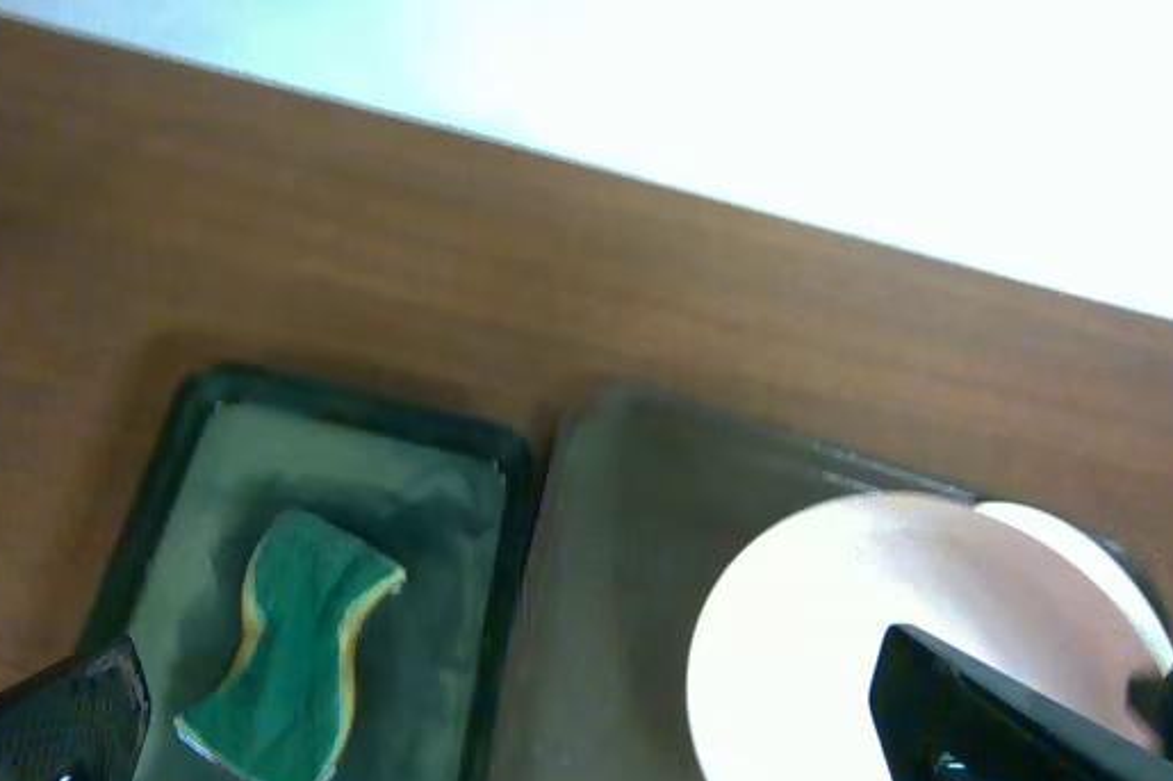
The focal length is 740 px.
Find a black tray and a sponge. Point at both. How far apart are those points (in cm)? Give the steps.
Black tray: pixel (417, 647), depth: about 37.8 cm
Sponge: pixel (267, 727), depth: about 32.7 cm
Offset across the image: about 6.4 cm
Depth offset = 37.8 - 32.7 = 5.1 cm
Straight-line distance = sqrt(offset across the image^2 + depth offset^2) = sqrt(6.4^2 + 5.1^2) = 8.2 cm
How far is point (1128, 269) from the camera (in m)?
0.56
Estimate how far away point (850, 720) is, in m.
0.39
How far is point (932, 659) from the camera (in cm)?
8.4
